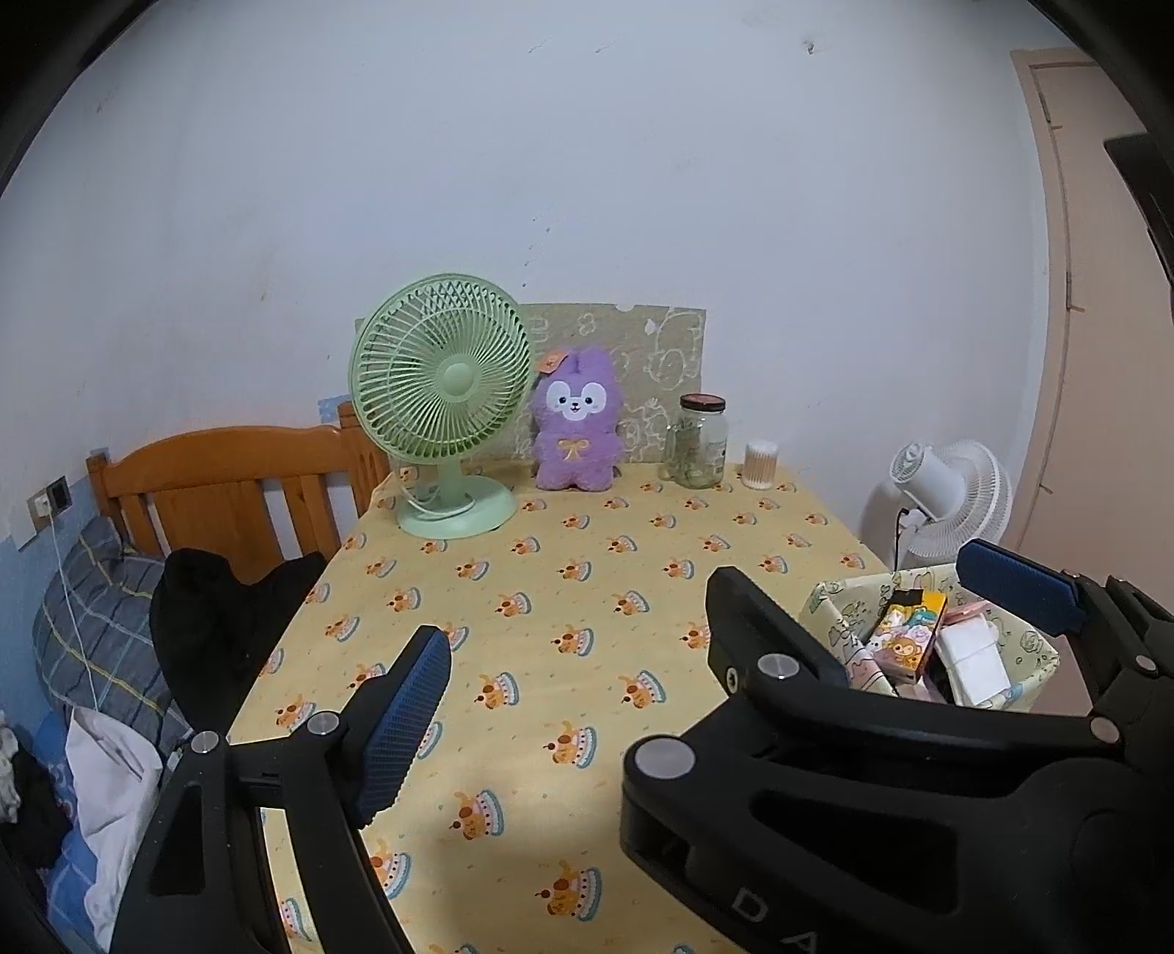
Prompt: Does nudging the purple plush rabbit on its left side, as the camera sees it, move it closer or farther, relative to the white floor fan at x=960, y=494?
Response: closer

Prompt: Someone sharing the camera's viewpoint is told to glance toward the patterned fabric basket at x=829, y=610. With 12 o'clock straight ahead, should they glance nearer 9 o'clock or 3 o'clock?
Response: 3 o'clock

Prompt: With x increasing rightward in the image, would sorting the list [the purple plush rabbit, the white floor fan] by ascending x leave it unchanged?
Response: yes

